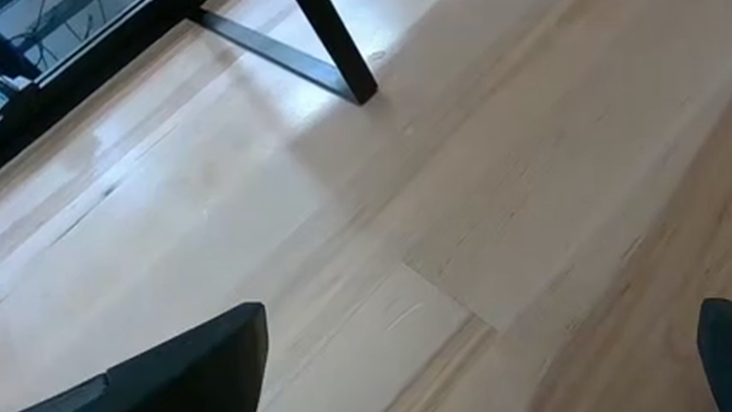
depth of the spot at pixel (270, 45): 30.0 centimeters
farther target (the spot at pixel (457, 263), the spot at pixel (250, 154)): the spot at pixel (250, 154)
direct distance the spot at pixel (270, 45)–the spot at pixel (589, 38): 16.7 centimeters
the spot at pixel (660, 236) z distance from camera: 13.8 centimeters
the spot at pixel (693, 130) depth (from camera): 15.3 centimeters
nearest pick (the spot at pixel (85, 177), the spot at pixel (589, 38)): the spot at pixel (589, 38)
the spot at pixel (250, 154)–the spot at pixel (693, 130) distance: 17.2 centimeters
